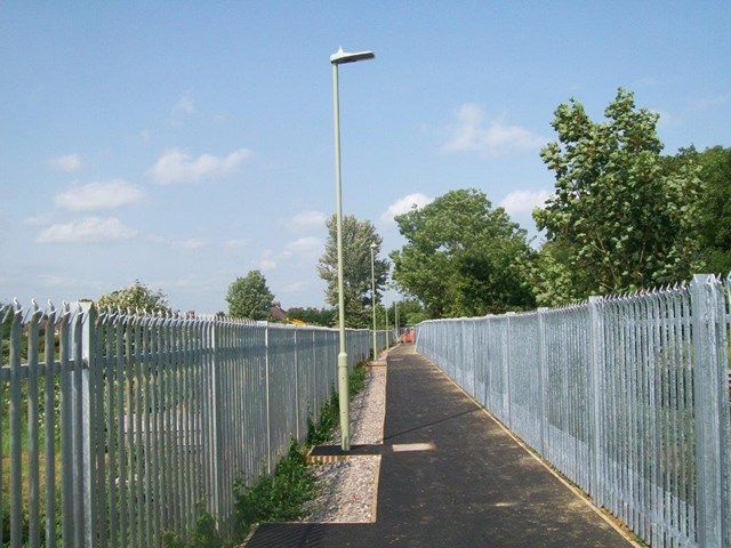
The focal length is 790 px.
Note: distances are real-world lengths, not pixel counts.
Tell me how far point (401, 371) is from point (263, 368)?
83.6 ft

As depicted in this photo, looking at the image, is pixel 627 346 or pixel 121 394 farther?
pixel 627 346

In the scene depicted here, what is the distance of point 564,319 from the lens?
9641mm

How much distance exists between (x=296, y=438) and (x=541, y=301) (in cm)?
656

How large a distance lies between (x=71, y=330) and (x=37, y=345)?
0.40 m

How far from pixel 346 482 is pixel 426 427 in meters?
5.19

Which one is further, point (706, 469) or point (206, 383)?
point (206, 383)

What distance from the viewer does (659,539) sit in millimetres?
6305

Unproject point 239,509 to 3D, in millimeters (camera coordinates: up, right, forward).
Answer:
(-2358, -1262, 7891)

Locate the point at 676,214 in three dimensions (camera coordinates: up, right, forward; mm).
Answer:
(1201, 6235, 15812)

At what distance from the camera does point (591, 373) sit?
8.41 m

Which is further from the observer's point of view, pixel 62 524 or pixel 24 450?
pixel 24 450

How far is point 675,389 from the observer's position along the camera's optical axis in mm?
5930

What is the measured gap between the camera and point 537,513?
8.15m

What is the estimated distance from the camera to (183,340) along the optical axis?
625cm

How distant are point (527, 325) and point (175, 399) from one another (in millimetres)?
7576

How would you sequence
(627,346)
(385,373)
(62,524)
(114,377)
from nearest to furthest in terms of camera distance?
(62,524)
(114,377)
(627,346)
(385,373)

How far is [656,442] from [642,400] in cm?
45

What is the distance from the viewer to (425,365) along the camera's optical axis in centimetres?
3991

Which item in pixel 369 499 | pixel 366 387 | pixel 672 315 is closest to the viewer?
pixel 672 315

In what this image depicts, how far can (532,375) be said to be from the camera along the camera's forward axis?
12.1 metres

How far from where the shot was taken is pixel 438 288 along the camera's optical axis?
72.5 m

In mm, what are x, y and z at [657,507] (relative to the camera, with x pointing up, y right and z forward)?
(-1895, 2367, 6402)
